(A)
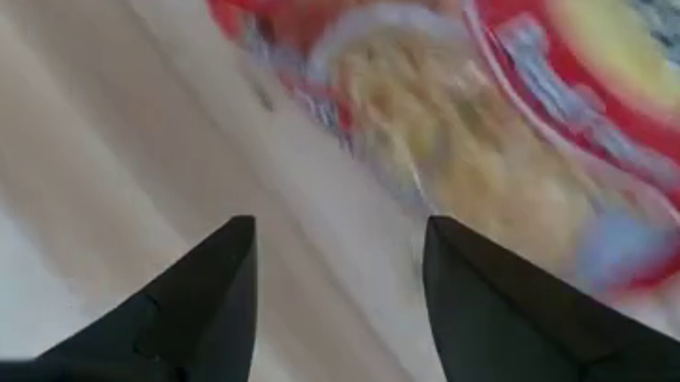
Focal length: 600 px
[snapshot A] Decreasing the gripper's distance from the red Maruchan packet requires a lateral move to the right.
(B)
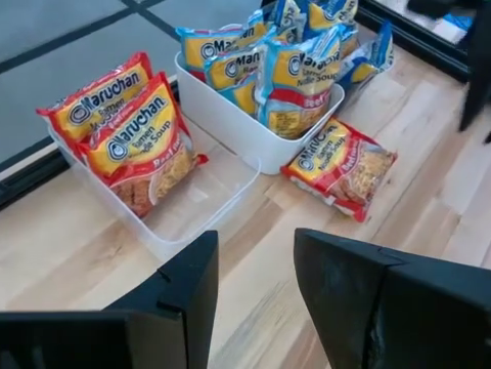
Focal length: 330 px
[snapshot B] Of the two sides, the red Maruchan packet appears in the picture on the left.
